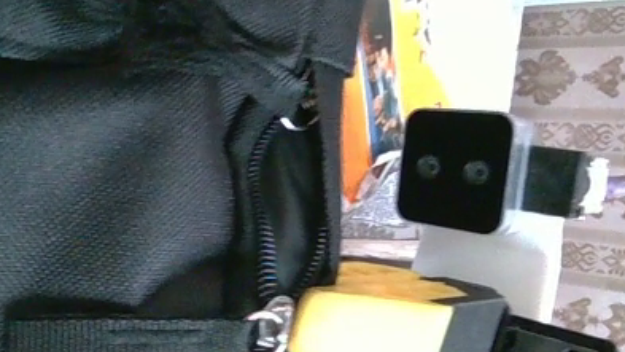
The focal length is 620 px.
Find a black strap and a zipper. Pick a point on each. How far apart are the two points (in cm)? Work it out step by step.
Black strap: pixel (67, 338), depth ≈ 12.2 cm
Zipper: pixel (272, 320), depth ≈ 13.8 cm
Difference in the image plane ≈ 4.0 cm
Depth difference = 13.8 - 12.2 = 1.6 cm
Distance = √(difference in the image plane² + depth difference²) = √(4.0² + 1.6²) = 4.3 cm
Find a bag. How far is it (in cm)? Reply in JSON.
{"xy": [56, 50], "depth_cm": 11.9}
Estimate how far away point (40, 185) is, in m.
0.120
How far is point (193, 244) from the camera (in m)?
0.141
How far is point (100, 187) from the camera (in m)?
0.128
